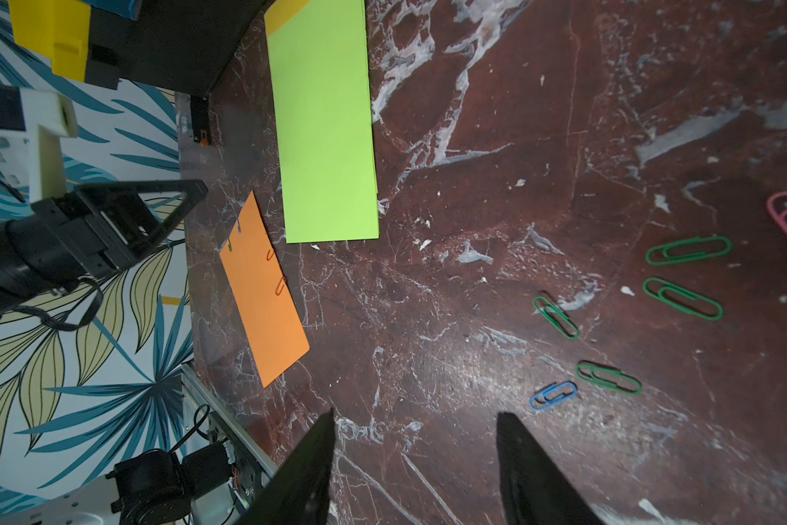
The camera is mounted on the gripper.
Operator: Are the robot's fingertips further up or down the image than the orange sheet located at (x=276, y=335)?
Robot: down
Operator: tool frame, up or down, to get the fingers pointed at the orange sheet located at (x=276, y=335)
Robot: down
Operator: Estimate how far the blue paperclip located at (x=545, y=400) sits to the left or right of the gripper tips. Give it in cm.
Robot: right: 7.6
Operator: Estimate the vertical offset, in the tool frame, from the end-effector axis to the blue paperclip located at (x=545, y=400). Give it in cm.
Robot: down: 5.7
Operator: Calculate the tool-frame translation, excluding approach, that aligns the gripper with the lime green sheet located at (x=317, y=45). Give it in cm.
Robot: left: 9.3, up: 13.2
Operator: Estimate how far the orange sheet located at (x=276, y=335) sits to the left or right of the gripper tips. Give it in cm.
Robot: left: 17.9
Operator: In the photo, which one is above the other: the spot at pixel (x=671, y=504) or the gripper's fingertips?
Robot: the gripper's fingertips
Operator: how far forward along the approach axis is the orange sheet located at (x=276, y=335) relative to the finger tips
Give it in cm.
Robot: 23.6
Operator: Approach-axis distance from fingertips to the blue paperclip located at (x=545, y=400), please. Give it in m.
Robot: 0.058
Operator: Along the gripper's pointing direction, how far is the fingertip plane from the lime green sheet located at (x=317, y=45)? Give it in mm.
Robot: 267
